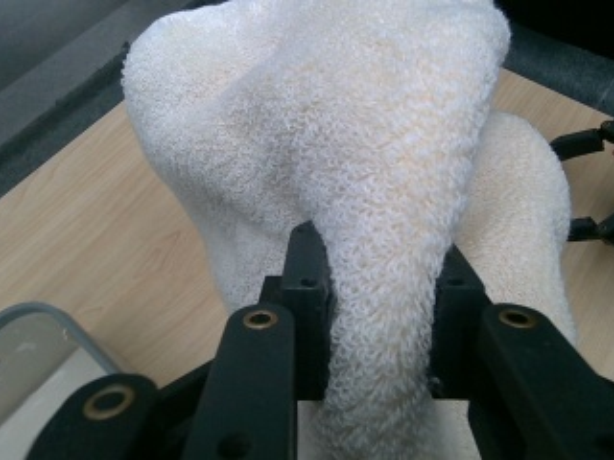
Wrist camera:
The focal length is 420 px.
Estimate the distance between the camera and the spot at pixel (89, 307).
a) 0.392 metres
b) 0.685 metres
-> a
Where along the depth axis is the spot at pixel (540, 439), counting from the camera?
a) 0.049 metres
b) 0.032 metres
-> a
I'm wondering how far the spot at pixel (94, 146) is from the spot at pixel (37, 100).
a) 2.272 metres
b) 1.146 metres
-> b
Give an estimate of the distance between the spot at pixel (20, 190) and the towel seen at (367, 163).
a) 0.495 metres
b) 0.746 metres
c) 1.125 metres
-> a
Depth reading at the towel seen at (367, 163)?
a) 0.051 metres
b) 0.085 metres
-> b
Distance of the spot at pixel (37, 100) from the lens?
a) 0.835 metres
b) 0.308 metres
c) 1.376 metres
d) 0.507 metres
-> c
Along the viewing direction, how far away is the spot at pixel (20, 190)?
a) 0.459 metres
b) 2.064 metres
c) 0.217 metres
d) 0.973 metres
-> a
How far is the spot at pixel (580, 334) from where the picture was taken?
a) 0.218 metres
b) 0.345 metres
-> b
